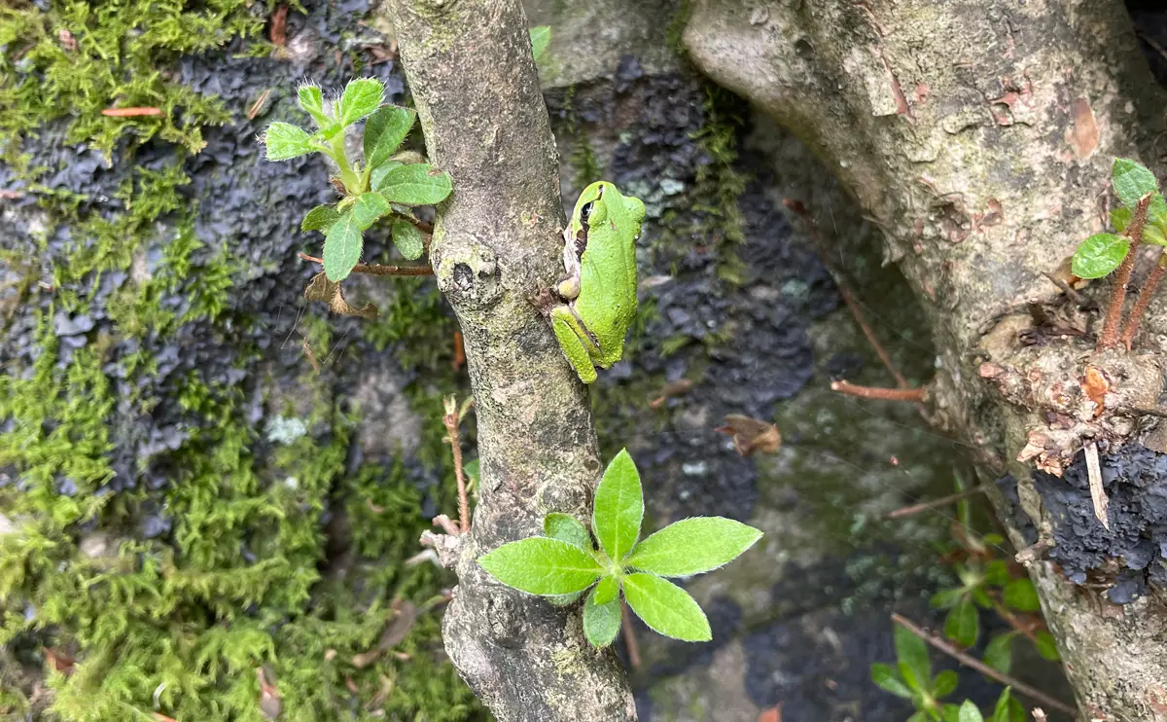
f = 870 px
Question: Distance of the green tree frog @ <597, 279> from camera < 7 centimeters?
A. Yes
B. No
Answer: B.

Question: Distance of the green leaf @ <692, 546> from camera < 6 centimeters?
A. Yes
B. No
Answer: B.

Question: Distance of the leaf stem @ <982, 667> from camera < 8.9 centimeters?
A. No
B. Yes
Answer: A.

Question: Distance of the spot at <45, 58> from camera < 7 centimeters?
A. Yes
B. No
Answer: B.

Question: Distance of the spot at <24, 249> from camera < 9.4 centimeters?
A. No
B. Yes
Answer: A.

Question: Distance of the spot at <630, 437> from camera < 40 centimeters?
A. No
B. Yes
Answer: B.

